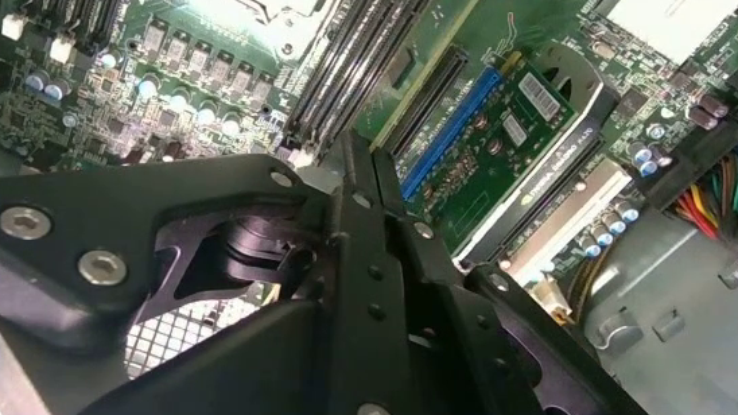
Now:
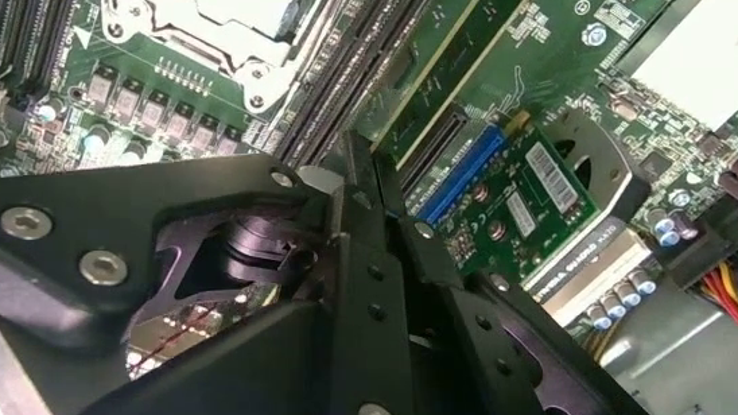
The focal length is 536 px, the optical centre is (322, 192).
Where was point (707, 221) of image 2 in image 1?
[680, 151]
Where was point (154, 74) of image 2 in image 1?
[199, 26]
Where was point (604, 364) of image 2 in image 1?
[595, 292]
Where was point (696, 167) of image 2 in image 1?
[669, 102]
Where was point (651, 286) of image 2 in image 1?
[634, 213]
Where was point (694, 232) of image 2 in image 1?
[669, 160]
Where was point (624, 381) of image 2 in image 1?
[613, 301]
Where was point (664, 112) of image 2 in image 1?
[638, 52]
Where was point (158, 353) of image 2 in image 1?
hidden
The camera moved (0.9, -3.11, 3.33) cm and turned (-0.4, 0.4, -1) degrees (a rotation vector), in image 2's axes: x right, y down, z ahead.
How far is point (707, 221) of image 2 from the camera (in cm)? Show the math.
Match in image 1: (680, 151)
Lens distortion: small
With the camera's turn undone = (680, 151) rotated by (0.4, -0.4, 1) degrees = (675, 154)
Parallax in y = 154 - 221 = -67 px
Pixels from centre = 154 - 192 = -38 px
Depth = (focal length × move down - pixels from centre × move ahead) / parallax = (536 × (-3.11) - (-38) × 3.33) / (-67) = (-1666.96 - (-126.54)) / (-67) = -1540.42 / (-67) = 23.0 cm
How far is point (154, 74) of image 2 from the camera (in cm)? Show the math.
Match in image 1: (199, 26)
Lens distortion: small
With the camera's turn undone = (199, 26) rotated by (0.4, -0.4, 1) degrees = (198, 19)
Parallax in y = 19 - 74 = -55 px
Pixels from centre = 19 - 192 = -173 px
Depth = (focal length × move down - pixels from centre × move ahead) / parallax = (536 × (-3.11) - (-173) × 3.33) / (-55) = (-1666.96 - (-576.09)) / (-55) = -1090.87 / (-55) = 19.8 cm
